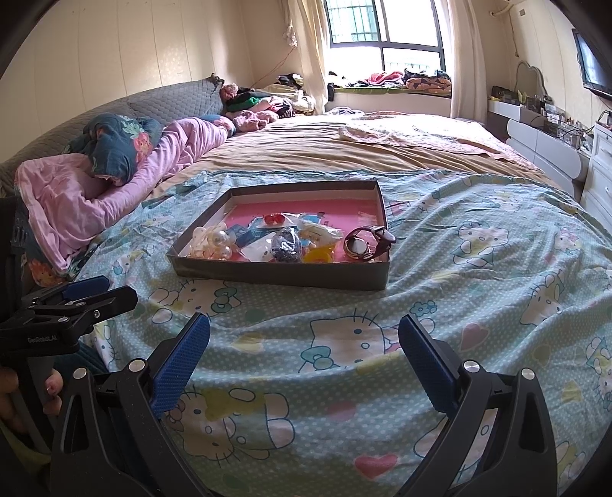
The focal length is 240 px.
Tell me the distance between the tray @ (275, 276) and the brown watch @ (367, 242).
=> 5.3in
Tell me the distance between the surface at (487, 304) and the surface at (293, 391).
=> 8.6in
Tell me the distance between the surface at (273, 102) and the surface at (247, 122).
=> 24.0in
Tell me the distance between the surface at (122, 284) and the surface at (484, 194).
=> 28.2in
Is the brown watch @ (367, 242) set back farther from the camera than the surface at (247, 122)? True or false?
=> false
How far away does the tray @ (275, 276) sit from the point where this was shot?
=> 10.7in
